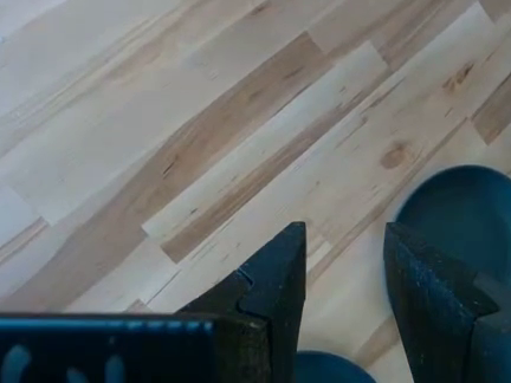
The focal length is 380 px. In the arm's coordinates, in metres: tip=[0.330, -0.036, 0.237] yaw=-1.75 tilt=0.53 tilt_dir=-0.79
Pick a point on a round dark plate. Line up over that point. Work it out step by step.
Round dark plate: at (469, 209)
Where the gripper would land: (239, 215)
Error right in the picture ≈ 0.244 m
Error up in the picture ≈ 0.003 m
Picture right, in the arm's axes = (cos(yaw), sin(yaw)) = (cos(-1.75), sin(-1.75)) = (-0.178, -0.984)
Picture up, in the arm's axes = (-sin(yaw), cos(yaw)) = (0.984, -0.178)
Move = error right × picture right + error up × picture up = 0.244 × (-0.178, -0.984) + 0.003 × (0.984, -0.178) = (-0.040, -0.241) m
Goal = tip + move = (0.330, -0.036) + (-0.040, -0.241) = (0.290, -0.277) m
Length of the move = √((-0.040)² + (-0.241)²) = 0.244 m
Lined up before the move (within 0.02 m)? 0.244 ≥ 0.02, so no
